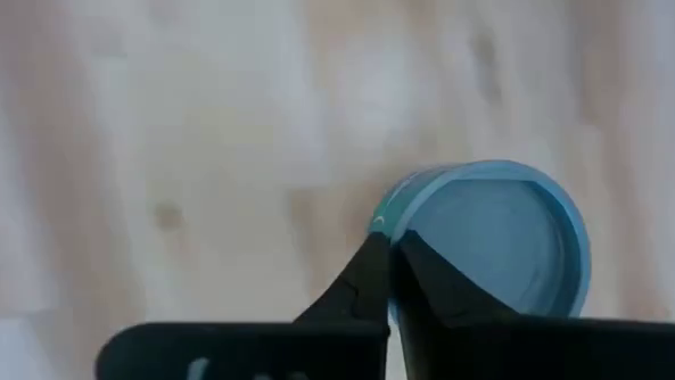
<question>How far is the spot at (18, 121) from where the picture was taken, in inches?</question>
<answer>6 in</answer>
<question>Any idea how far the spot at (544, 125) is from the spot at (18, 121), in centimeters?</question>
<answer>23 cm</answer>
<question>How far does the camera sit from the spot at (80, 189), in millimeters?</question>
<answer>158 mm</answer>
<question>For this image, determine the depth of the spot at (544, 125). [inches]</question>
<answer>7 in</answer>
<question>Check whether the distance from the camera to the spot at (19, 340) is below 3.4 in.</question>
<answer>no</answer>
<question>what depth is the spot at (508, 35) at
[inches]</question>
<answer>7 in</answer>
